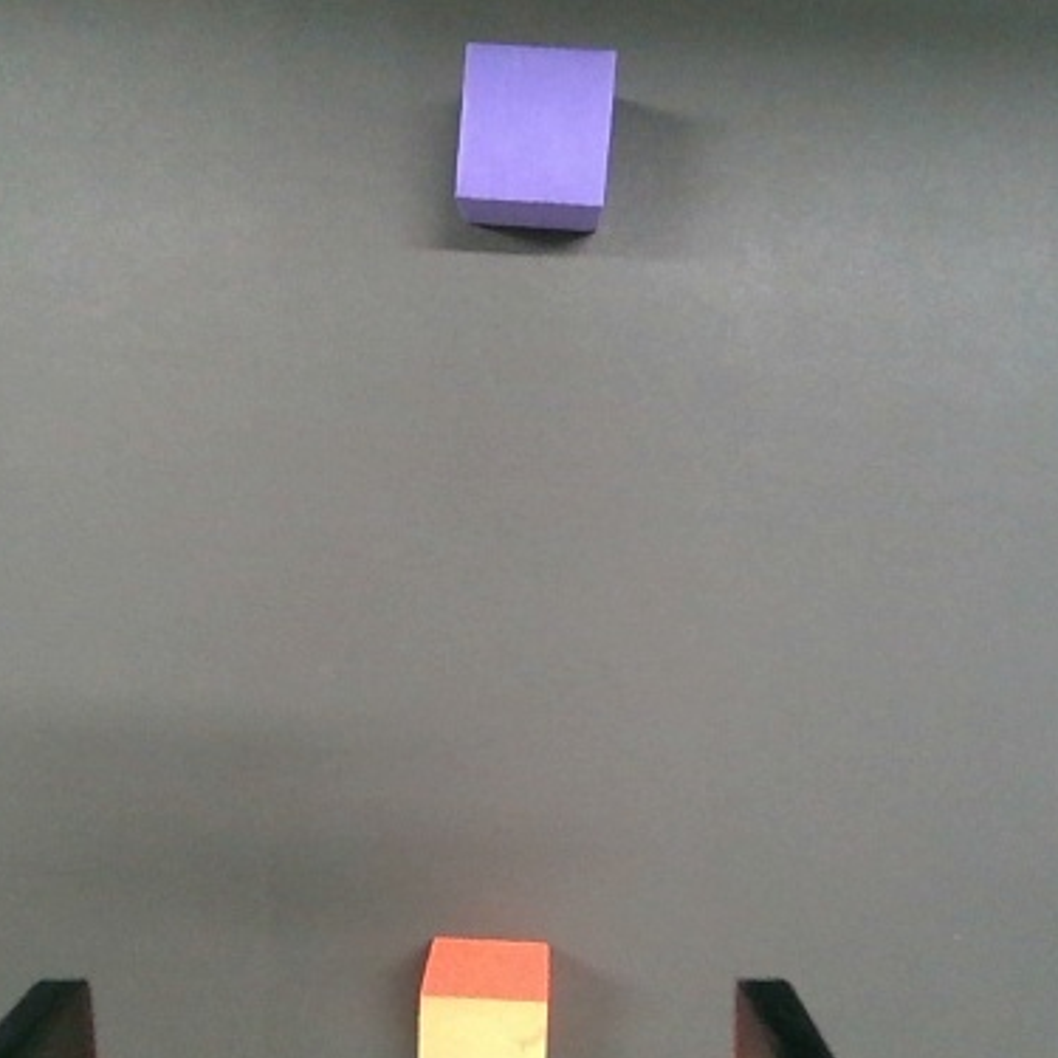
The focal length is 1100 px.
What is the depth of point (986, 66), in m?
0.48
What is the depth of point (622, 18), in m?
0.48
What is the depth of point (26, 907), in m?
0.58
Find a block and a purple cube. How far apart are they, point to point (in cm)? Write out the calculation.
Block: pixel (486, 994), depth ≈ 51.3 cm
Purple cube: pixel (534, 128), depth ≈ 44.6 cm
Gap in the image plane ≈ 37.8 cm
Depth gap = 51.3 - 44.6 = 6.7 cm
Total distance = sqrt(gap in the image plane^2 + depth gap^2) = sqrt(37.8^2 + 6.7^2) = 38.4 cm
